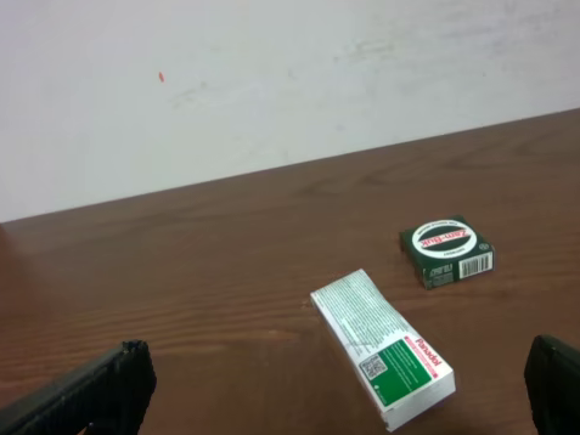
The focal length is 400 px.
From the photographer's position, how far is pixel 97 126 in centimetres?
60.8

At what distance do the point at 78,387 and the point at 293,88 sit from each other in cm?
53.3

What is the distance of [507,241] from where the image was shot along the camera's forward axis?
1.151 ft

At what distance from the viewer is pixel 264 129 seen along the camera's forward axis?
59.5 centimetres

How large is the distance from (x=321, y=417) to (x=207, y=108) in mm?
458

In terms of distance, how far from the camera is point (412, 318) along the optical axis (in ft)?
1.003

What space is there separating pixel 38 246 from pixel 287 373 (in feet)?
1.543

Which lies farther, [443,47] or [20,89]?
[20,89]

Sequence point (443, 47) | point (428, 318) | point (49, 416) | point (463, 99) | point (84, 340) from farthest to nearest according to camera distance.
point (463, 99) > point (443, 47) > point (84, 340) > point (428, 318) > point (49, 416)

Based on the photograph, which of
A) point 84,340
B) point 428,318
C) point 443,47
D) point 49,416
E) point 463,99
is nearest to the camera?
point 49,416

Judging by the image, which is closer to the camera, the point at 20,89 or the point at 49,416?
the point at 49,416

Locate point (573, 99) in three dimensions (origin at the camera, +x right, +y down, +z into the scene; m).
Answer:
(0.418, -0.175, 0.539)

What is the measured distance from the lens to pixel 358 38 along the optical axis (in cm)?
52.0

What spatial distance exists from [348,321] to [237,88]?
15.76 inches

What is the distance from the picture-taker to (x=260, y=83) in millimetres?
560

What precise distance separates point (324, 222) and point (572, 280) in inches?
9.94

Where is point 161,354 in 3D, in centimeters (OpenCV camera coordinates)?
(-10.8, 11.6, 34.7)

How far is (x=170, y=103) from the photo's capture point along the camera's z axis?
1.915ft

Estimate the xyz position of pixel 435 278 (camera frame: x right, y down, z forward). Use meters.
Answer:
(0.123, 0.052, 0.322)

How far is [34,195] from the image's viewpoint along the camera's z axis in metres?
0.676

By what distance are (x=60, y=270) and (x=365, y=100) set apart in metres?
0.460

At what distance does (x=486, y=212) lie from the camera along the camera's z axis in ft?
1.302

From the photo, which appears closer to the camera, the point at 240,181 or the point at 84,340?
the point at 84,340
